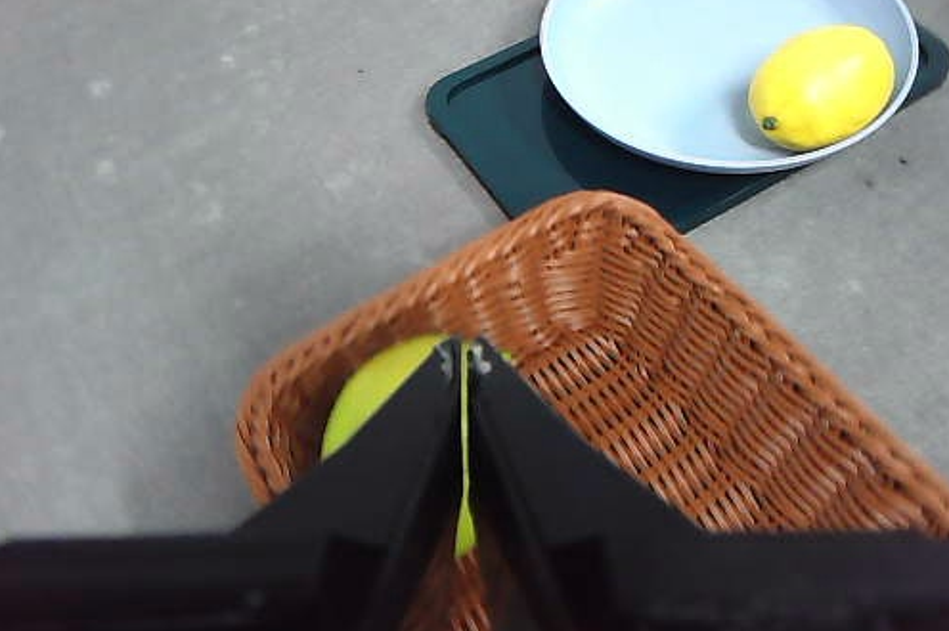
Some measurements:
1. For the log: distance between the plate located at <661, 27> and the basket located at <622, 324>?
A. 56.1 cm
B. 22.3 cm
C. 88.9 cm
D. 35.4 cm
B.
2. The lemon located at <821, 87> width?
A. 7.2 cm
B. 4.7 cm
A.
